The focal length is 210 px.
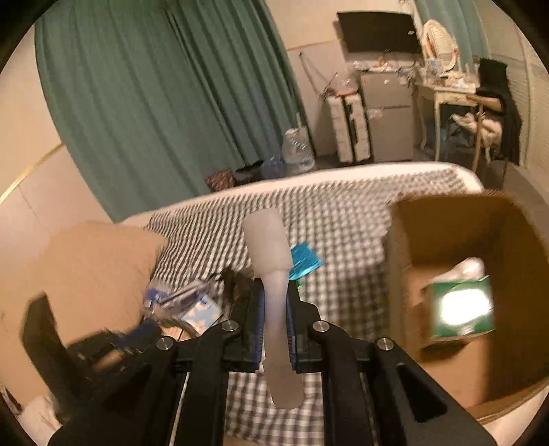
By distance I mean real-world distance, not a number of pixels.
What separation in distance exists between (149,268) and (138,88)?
1.39m

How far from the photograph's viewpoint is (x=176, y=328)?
0.35 meters

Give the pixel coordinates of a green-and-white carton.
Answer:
[460, 309]

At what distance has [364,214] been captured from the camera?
430 mm

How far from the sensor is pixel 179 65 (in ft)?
4.62

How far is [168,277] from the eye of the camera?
0.50m

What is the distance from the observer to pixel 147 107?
113.2cm

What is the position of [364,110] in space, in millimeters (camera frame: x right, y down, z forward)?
(713, -946, 1375)

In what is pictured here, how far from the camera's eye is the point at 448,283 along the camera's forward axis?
20.3 cm

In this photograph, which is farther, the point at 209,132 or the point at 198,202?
the point at 209,132

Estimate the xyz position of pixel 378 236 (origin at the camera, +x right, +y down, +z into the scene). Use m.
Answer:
(0.205, 0.013, 0.380)

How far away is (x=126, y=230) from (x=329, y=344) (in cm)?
64.9

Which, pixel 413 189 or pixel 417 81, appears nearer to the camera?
pixel 413 189

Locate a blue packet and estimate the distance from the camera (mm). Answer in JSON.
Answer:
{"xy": [305, 261], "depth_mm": 401}

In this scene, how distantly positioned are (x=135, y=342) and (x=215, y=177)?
1.92 m

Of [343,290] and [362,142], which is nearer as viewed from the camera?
[343,290]

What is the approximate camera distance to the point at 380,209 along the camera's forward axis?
42.3 cm

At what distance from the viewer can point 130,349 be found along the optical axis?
145 millimetres

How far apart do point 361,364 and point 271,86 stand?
87.10 inches
